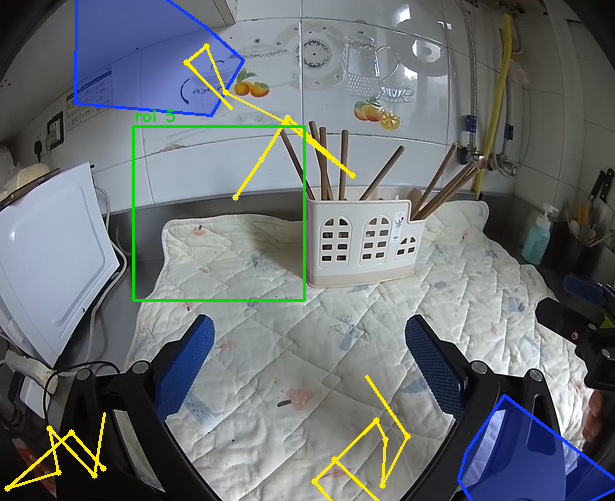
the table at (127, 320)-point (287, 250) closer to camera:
The table at (127, 320)
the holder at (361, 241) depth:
338 mm
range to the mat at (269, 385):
223 mm
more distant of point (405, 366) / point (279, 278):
Point (279, 278)
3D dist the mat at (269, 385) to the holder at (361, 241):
229 mm
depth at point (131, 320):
304 mm
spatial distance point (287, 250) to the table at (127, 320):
336 mm
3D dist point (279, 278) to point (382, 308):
173 mm
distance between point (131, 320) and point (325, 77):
555 mm
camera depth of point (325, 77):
358 mm
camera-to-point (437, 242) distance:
494 mm
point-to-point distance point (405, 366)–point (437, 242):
350 mm
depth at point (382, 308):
326 mm
